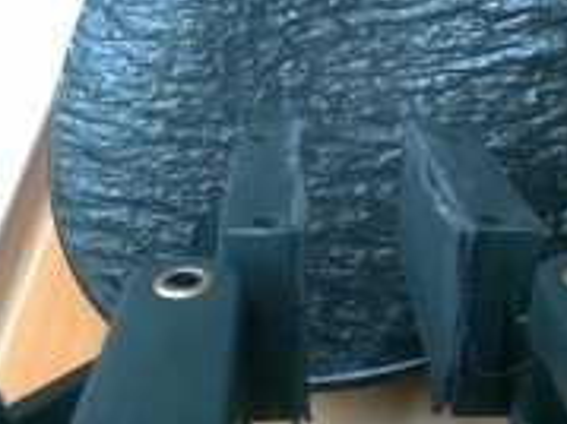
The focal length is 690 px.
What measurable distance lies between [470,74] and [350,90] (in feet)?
0.097

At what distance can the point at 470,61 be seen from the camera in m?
0.138

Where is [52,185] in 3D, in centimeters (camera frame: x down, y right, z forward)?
(-0.7, -6.3, 19.1)

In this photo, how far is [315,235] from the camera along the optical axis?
0.462 ft

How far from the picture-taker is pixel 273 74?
0.568ft

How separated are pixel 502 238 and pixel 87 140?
0.143 metres

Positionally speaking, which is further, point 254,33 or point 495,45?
point 254,33

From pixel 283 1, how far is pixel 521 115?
0.082 metres

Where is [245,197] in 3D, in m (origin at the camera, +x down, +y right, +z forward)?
(-0.002, -0.005, 0.091)

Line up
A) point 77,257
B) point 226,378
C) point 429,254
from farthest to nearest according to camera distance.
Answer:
point 77,257 → point 429,254 → point 226,378

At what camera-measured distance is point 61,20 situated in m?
0.298

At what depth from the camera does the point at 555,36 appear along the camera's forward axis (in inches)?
4.98

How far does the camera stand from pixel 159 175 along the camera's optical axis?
176 mm

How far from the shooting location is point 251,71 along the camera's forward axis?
178 mm

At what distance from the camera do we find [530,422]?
0.260 ft

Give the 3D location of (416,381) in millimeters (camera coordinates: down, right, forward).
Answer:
(32, 25, 130)

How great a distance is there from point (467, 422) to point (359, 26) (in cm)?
9.3

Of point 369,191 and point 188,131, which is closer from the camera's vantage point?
point 369,191

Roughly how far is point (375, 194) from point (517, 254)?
0.061 metres

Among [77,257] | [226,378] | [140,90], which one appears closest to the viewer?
[226,378]

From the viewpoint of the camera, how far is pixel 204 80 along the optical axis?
7.32 inches

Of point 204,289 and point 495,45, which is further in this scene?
point 495,45

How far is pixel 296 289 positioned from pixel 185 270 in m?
0.013
